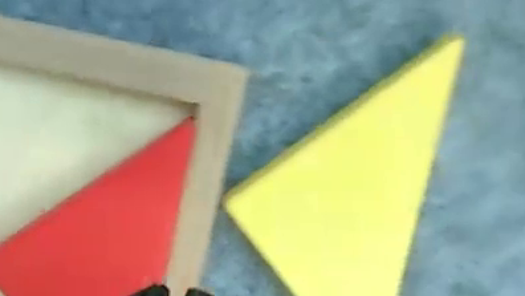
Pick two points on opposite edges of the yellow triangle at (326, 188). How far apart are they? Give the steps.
Real size ≈ 4.2 cm
Edge pixels: (258, 171), (420, 213)
Size in pixels = √((420 − 258)² + (213 − 171)²) = 167 px
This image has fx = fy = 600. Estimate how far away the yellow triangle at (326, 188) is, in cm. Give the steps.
Distance = focal length × real size ÷ size in pixels = 600 × 4.2 ÷ 167 = 15.1 cm
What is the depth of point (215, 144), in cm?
14.4
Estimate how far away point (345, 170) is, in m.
0.146
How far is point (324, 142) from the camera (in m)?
0.145
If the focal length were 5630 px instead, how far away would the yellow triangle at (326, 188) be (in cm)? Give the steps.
Distance = focal length × real size ÷ size in pixels = 5630 × 4.2 ÷ 167 = 141.6 cm
